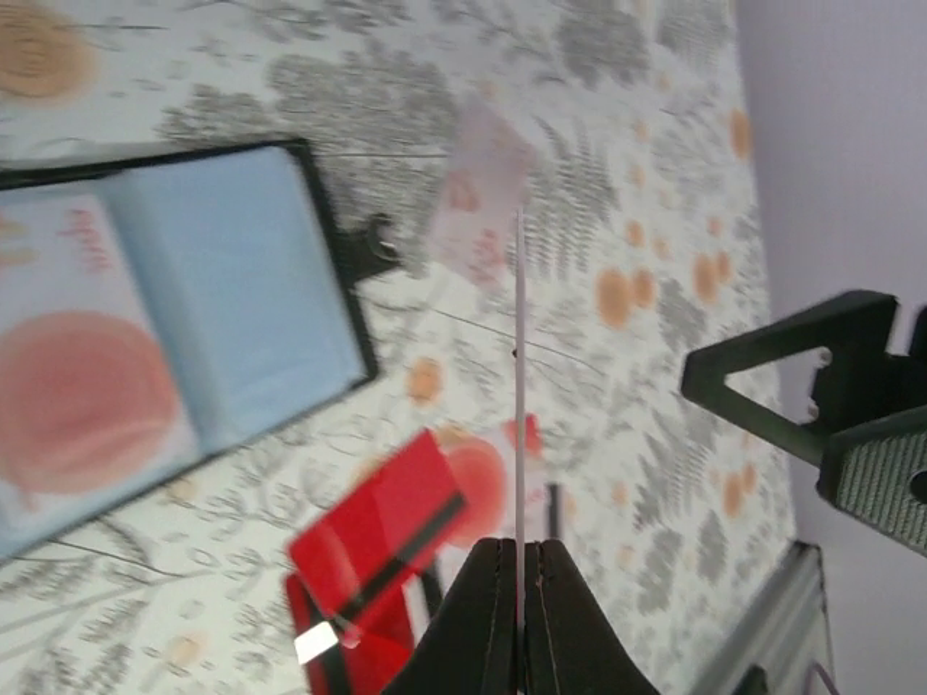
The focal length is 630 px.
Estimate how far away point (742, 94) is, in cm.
61.1
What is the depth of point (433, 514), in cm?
29.6
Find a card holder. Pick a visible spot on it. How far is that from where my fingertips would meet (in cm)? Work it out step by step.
Where the fingertips would meet: pixel (521, 572), depth ≈ 9.5 cm
Card holder: pixel (274, 355), depth ≈ 22.9 cm
Forward = object depth − fingertip depth = 22.9 − 9.5 = 13.4 cm
Right of the fingertips ≈ -8.8 cm
Down from the fingertips ≈ -3.1 cm
Distance = √(forward² + right² + down²) = √(13.4² + (-8.8)² + (-3.1)²) = 16.3 cm
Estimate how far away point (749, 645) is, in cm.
57.3
